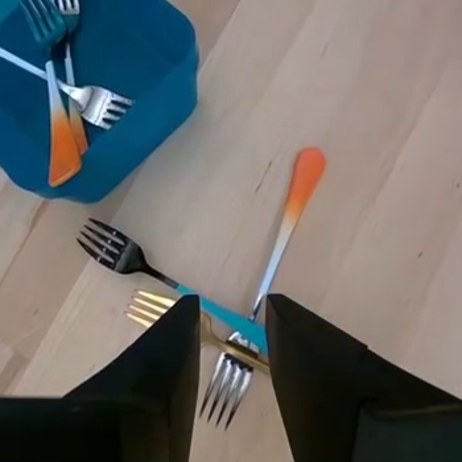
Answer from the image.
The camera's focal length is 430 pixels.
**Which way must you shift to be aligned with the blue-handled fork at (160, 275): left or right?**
left

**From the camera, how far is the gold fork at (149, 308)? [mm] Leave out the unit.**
266

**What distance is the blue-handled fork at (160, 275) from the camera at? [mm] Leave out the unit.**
266

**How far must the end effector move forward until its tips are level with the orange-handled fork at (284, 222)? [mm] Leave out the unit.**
152

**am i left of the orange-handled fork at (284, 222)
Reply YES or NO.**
YES

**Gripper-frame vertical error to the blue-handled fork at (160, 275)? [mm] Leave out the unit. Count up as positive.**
-58

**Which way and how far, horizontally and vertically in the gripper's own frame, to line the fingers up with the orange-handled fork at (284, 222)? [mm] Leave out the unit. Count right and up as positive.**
46, -26

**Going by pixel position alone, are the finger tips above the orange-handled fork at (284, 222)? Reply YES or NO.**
NO

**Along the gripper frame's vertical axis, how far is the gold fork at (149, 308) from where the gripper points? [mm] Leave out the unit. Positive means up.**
-77

